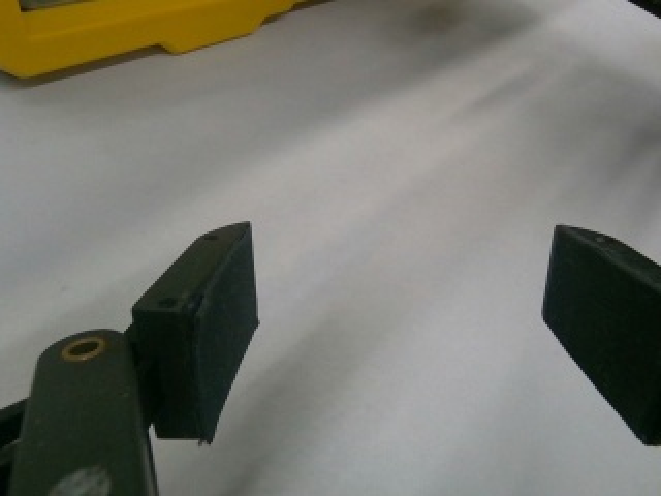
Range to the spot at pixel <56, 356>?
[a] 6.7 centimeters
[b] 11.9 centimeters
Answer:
a
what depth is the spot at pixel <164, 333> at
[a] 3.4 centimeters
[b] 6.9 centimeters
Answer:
b
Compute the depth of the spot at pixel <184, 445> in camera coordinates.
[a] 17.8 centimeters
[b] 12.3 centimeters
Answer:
b
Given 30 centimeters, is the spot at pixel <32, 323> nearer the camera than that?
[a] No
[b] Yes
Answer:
b
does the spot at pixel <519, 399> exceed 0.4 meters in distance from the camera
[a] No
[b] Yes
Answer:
a
